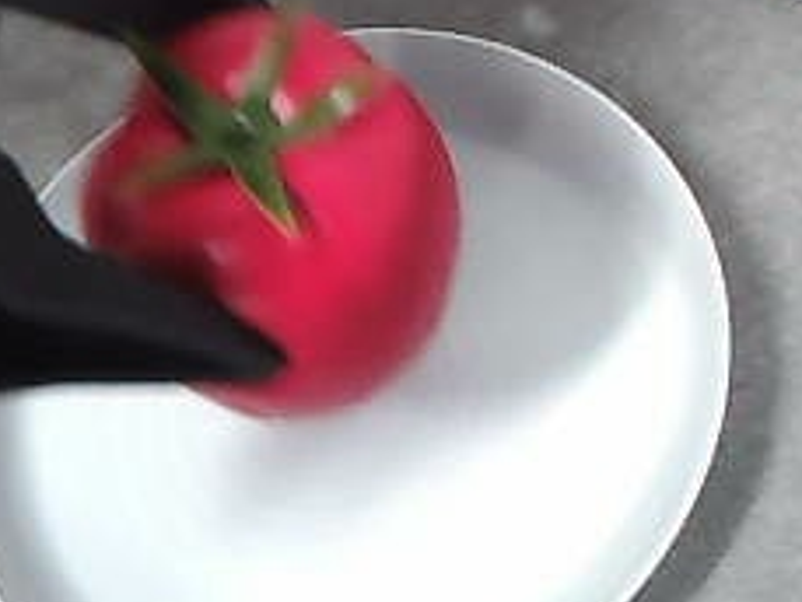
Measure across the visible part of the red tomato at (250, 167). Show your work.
Actual size ~ 7.9 cm
Endpoints: (160, 49), (401, 363)
Size in pixels = sqrt((401 - 160)**2 + (363 - 49)**2) = 396 px
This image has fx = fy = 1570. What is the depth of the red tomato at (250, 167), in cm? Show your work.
Distance from the camera = focal length * actual size / size in pixels = 1570 * 7.9 / 396 = 31.3 cm
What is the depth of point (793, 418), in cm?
34.5
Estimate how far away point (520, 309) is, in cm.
37.2
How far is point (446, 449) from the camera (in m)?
0.365
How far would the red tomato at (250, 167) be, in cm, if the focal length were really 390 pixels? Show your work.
Distance from the camera = focal length * actual size / size in pixels = 390 * 7.9 / 396 = 7.8 cm
